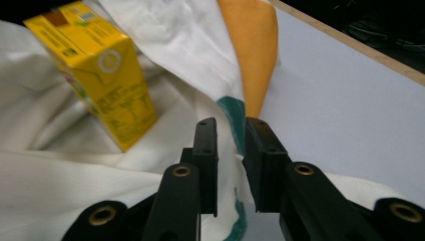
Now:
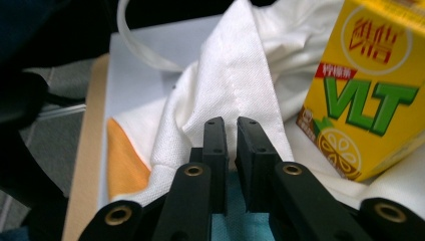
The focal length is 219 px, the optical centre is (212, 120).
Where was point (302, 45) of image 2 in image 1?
hidden
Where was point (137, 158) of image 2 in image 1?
out of view
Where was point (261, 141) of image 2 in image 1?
on the gripper
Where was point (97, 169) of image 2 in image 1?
out of view
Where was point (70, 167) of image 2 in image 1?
out of view
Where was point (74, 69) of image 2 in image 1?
out of view
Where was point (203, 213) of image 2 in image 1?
on the gripper
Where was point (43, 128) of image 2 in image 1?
out of view
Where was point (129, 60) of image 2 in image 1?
out of view
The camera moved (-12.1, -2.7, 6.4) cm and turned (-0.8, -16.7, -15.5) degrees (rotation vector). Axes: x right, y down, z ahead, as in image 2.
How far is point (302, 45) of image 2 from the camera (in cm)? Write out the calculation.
Same point in image 1: hidden, so can't triangulate
Estimated depth ≈ 18.8 cm
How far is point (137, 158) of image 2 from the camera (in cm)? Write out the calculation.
Same point in image 1: out of view, so can't triangulate
Estimated depth ≈ 16.4 cm
